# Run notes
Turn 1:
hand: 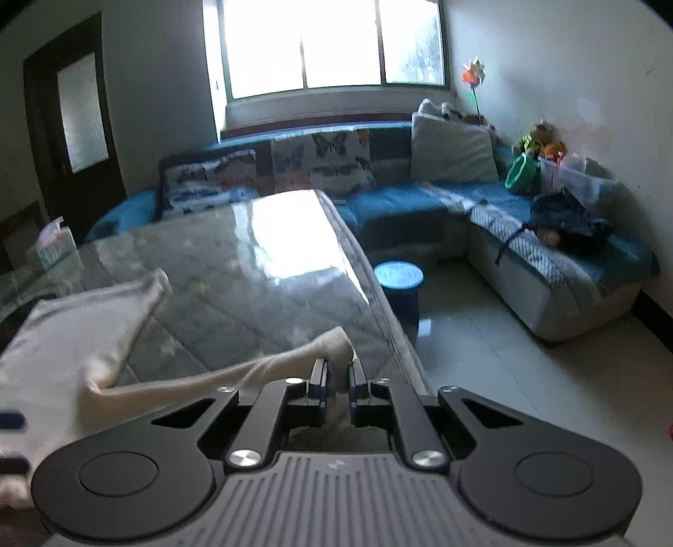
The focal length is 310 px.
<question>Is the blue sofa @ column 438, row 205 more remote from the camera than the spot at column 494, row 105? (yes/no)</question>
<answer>No.</answer>
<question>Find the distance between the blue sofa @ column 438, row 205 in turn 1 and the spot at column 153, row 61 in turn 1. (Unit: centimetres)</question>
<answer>207</answer>
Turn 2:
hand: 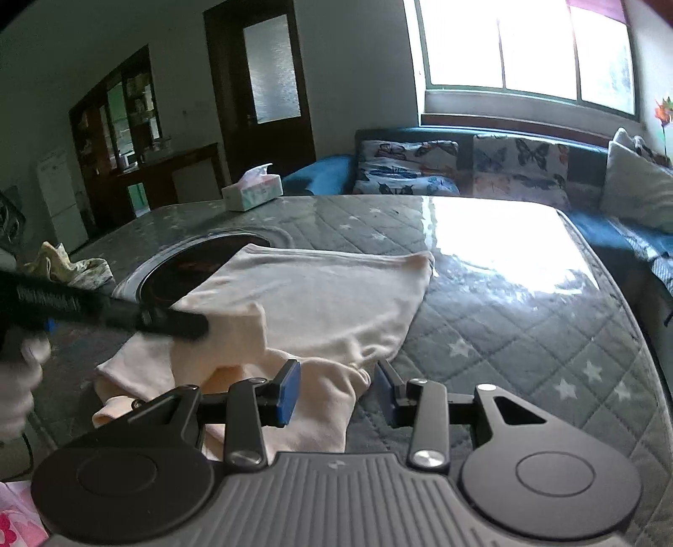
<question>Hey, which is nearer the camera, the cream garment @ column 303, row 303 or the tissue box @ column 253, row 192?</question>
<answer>cream garment</answer>
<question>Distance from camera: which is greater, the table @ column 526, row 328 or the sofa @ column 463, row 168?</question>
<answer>sofa</answer>
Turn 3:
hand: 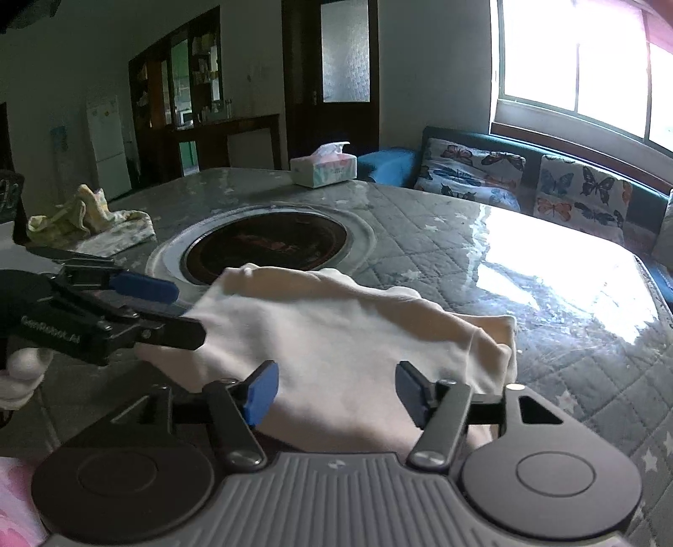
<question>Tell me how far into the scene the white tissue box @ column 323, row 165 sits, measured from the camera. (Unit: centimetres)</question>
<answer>60</answer>
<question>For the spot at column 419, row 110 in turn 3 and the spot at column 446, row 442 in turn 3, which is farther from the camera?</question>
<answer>spot at column 419, row 110 in turn 3</answer>
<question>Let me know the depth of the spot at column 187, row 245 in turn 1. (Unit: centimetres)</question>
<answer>47</answer>
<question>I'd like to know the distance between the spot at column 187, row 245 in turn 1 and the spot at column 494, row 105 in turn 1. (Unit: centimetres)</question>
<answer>247</answer>
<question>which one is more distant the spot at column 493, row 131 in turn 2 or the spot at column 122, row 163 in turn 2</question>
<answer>spot at column 122, row 163 in turn 2</answer>
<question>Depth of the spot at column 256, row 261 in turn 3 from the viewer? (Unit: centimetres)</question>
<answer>38</answer>
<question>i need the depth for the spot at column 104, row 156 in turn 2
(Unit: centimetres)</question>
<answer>320</answer>
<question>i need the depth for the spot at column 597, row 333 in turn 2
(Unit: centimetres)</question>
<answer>23</answer>
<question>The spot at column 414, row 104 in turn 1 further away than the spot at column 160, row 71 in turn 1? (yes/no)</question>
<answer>Yes.</answer>
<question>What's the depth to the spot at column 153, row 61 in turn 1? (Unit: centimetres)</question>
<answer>139</answer>
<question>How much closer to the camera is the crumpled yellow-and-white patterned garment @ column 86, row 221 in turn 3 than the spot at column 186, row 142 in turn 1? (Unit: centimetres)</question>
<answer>131</answer>
